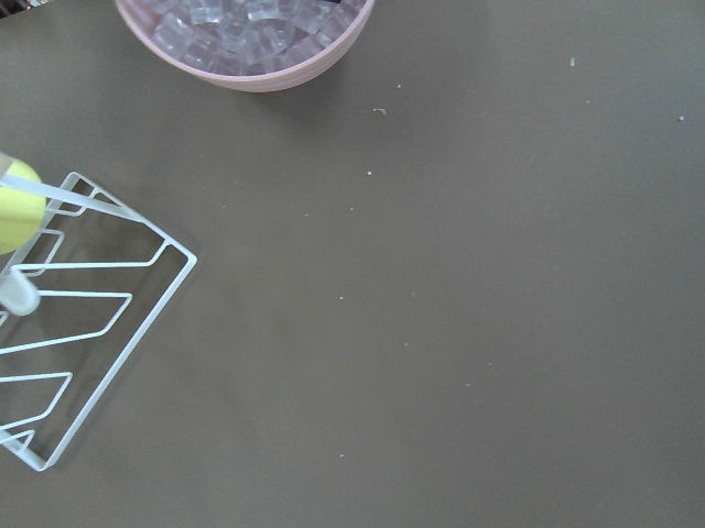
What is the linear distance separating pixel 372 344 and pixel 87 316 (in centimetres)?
24.8

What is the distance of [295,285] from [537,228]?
20.8 cm

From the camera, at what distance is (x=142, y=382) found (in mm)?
441

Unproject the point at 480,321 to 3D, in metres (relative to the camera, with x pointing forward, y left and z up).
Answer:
(0.426, -0.106, -0.046)

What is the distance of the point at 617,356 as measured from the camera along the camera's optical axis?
419mm

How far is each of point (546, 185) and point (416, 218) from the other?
0.364ft

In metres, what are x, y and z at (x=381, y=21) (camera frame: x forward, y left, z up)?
(0.439, -0.025, 0.211)

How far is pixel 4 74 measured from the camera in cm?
45.6

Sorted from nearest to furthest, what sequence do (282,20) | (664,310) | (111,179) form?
(282,20) → (664,310) → (111,179)

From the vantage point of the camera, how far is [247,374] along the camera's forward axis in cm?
43.6

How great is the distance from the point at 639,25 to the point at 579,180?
14.0cm

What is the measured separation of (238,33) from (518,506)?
0.436 m

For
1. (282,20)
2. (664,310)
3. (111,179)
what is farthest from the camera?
(111,179)

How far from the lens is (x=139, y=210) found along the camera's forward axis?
17.55 inches

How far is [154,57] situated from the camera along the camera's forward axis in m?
0.449

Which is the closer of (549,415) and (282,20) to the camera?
(282,20)

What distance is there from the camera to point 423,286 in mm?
430

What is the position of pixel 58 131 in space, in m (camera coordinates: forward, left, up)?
(0.452, 0.260, 0.120)

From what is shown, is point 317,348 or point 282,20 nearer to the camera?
point 282,20

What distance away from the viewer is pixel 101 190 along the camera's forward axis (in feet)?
1.450

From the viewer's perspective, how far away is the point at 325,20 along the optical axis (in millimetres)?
393

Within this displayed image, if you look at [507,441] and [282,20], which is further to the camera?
[507,441]
